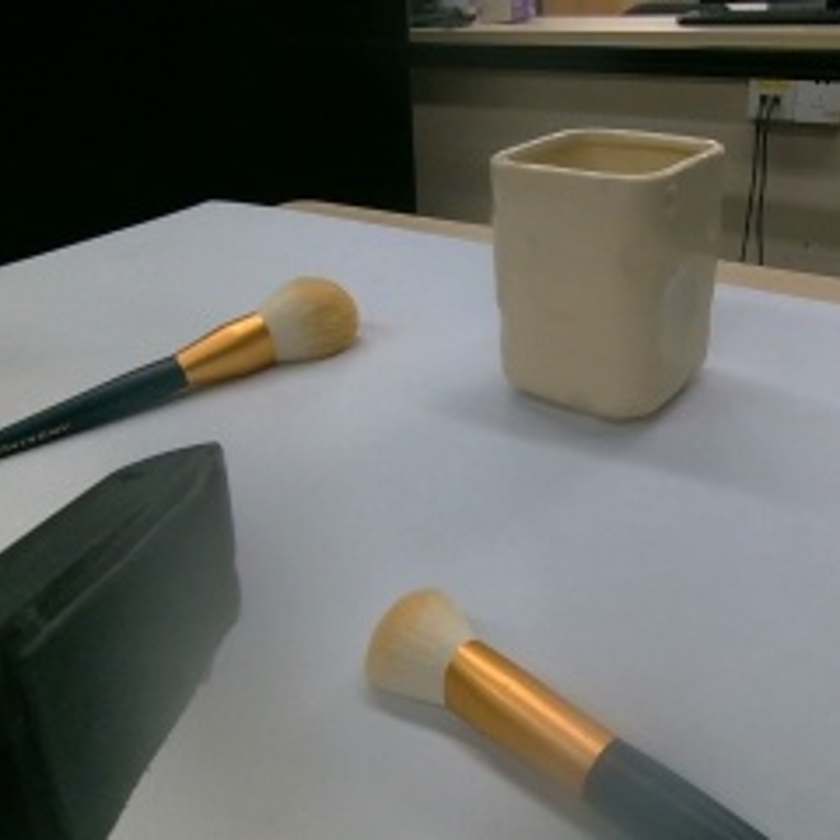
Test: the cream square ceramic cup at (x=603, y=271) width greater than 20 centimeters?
no
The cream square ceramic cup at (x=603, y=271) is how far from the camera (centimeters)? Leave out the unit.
29.7
